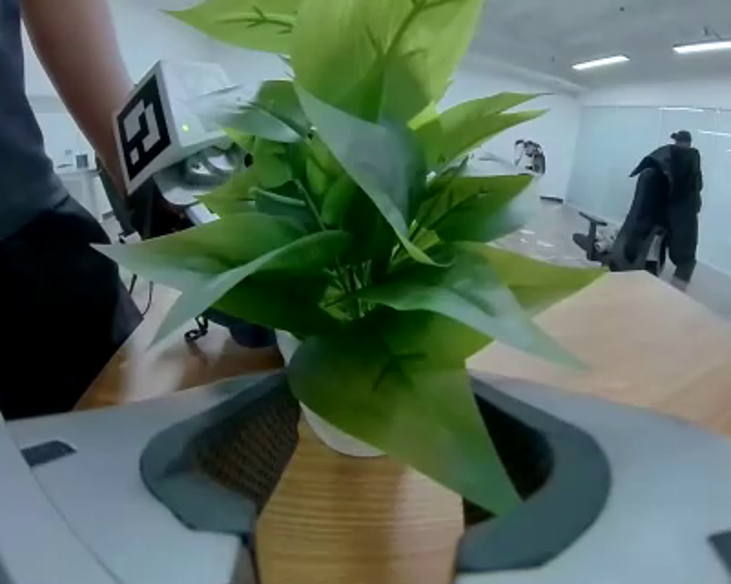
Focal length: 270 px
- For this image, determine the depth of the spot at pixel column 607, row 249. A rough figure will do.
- About 136 centimetres.
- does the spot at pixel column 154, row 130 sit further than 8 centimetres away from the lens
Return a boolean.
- True
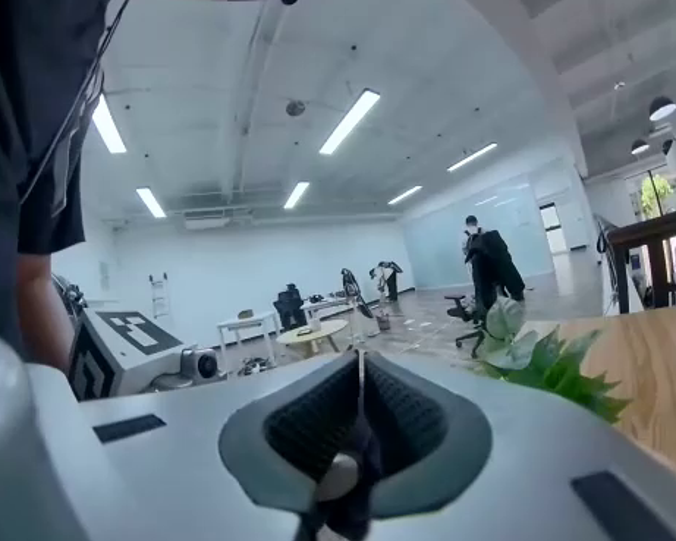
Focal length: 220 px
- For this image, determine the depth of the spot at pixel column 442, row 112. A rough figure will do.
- About 314 centimetres.
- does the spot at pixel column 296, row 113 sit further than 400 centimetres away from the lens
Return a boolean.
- False
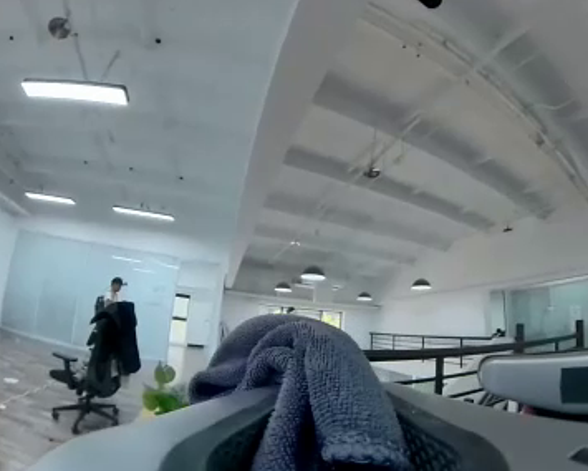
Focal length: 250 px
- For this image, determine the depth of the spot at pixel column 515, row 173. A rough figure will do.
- About 313 centimetres.
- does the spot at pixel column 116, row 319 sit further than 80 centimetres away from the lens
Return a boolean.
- True
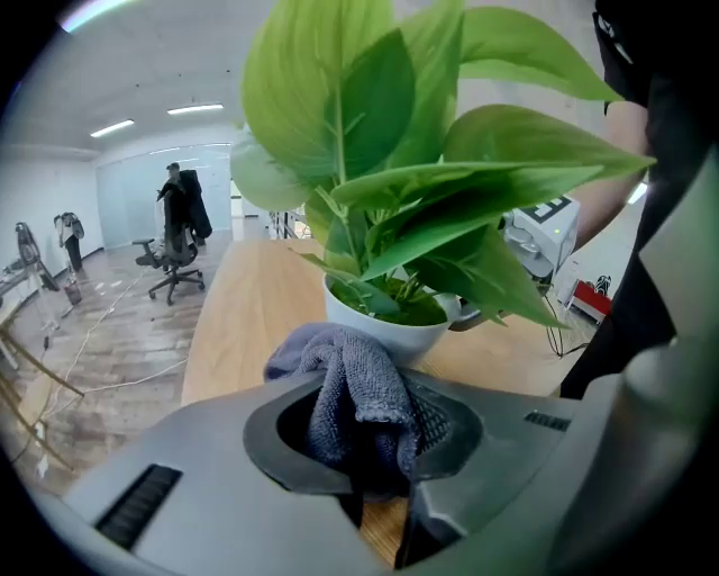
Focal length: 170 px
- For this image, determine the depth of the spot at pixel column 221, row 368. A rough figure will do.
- About 15 centimetres.
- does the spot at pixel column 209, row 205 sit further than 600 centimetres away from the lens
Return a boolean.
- False
